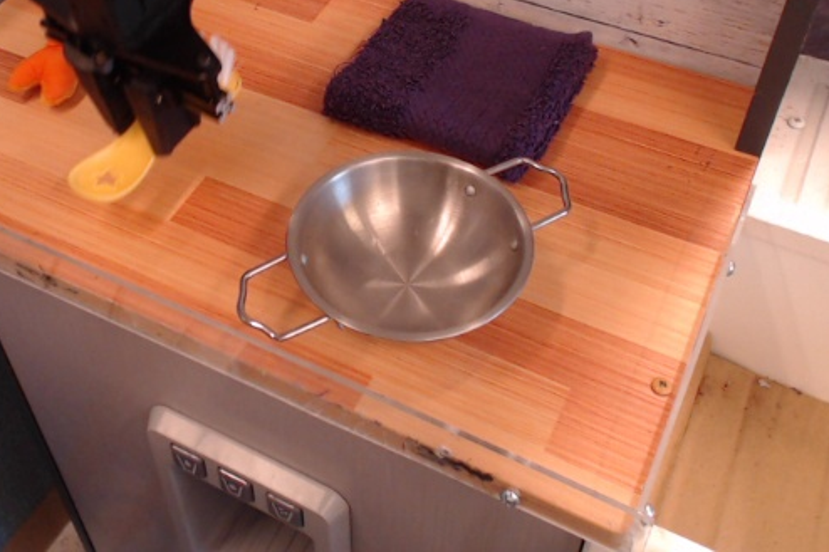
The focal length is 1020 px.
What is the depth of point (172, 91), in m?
0.42
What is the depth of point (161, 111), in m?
0.42
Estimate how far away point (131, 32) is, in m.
0.40
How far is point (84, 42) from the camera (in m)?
0.43
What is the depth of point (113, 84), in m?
0.45
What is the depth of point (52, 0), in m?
0.43
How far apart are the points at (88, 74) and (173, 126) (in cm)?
4.3
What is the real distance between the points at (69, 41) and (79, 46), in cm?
0.6
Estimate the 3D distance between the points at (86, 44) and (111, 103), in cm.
3.2
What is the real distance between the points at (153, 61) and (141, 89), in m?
0.02
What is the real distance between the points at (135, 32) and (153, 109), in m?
0.03
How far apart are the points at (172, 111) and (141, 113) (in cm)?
1.3
